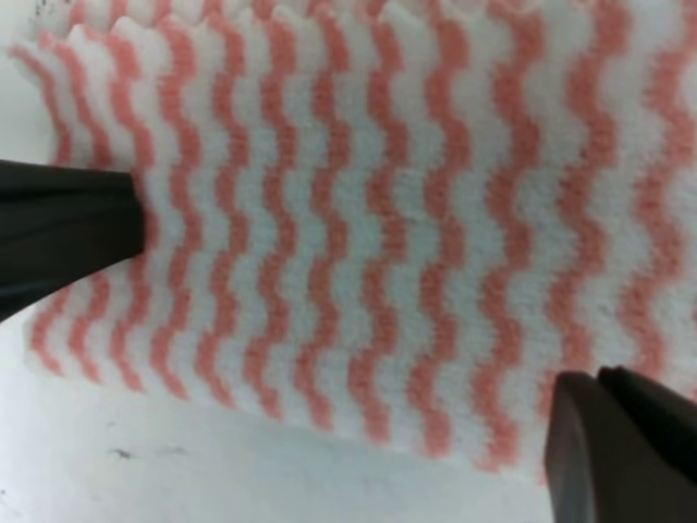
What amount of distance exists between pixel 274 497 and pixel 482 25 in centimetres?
13.2

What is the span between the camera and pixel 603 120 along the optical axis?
0.129 meters

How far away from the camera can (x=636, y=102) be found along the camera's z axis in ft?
0.417

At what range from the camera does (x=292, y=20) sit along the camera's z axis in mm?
152

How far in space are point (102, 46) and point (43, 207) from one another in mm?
52

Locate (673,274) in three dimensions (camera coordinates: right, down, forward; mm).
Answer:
(65, -1, 128)

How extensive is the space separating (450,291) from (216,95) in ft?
0.243

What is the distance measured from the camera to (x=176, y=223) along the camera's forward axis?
0.172m

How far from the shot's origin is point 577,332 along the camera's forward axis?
0.136 meters

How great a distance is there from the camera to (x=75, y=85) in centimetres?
18.3

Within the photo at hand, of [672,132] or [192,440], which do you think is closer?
[672,132]

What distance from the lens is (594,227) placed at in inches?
5.22

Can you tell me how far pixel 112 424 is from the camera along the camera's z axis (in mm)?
206

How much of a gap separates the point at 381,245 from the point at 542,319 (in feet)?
0.125

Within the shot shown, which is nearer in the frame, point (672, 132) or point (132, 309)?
point (672, 132)

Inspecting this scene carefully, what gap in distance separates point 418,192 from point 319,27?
0.043 metres

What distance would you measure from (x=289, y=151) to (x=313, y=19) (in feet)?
0.098

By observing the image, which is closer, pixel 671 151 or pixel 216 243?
pixel 671 151

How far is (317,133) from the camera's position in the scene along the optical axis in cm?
15.2

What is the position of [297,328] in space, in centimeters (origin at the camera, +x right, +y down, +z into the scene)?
(-0.9, 1.2, 16.0)

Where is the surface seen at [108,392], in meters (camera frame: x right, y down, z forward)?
(-0.070, 0.034, 0.203)
